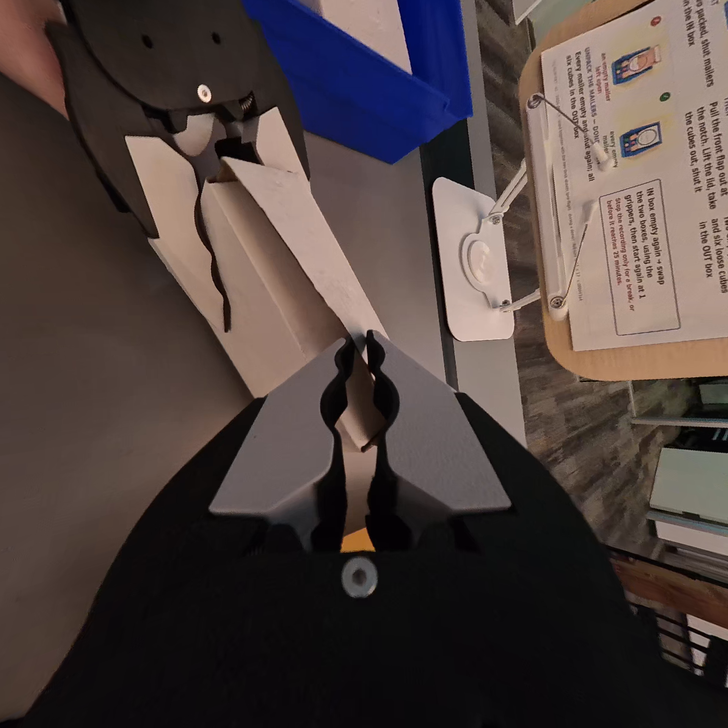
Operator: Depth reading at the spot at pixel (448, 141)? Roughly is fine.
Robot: 17 inches
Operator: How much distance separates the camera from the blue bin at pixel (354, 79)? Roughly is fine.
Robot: 9 inches
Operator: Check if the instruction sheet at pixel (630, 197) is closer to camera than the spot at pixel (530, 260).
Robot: yes
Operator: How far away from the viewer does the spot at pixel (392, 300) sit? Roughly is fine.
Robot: 14 inches
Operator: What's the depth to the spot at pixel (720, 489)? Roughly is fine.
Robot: 116 inches
